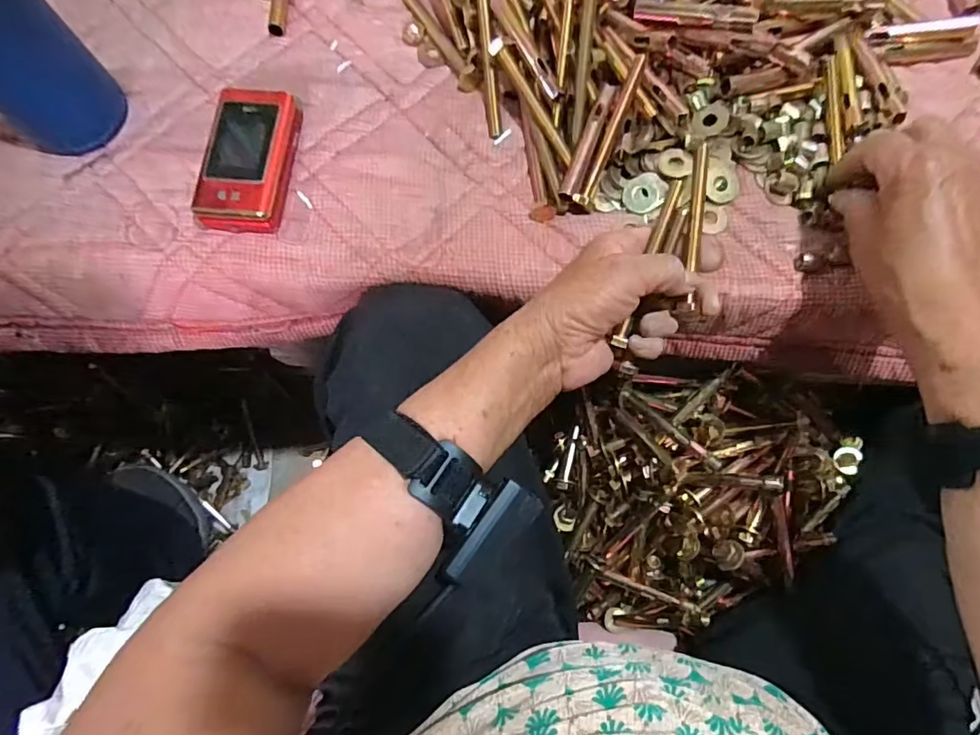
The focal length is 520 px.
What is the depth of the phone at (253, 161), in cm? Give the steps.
Edge pixels: (261, 90), (232, 233)
True span across the line of sight ≈ 10.5 cm
Span in the image = √((261 − 232)² + (233 − 90)²) = 146 px
Depth = focal length × true span ÷ span in the image = 520 × 10.5 ÷ 146 = 37.4 cm
